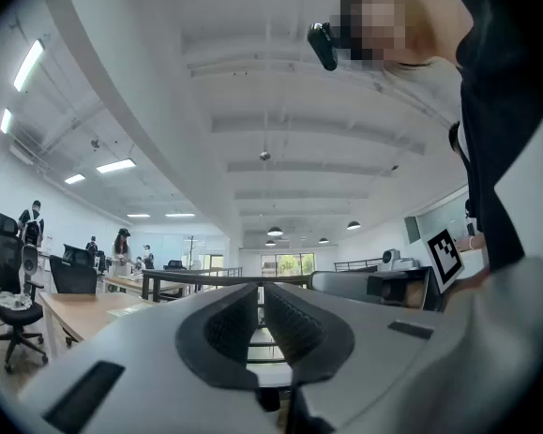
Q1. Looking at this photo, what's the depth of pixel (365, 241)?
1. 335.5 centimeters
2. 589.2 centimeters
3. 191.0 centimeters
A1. 2

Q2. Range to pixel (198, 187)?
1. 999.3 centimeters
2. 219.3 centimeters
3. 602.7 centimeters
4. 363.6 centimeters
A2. 2

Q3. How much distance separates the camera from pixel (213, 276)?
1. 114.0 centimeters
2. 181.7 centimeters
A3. 1

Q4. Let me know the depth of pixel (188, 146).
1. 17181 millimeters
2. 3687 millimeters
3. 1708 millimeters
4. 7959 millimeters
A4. 3

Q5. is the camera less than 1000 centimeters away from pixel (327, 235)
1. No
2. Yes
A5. 2

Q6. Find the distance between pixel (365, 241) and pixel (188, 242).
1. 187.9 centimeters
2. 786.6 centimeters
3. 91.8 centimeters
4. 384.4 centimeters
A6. 2

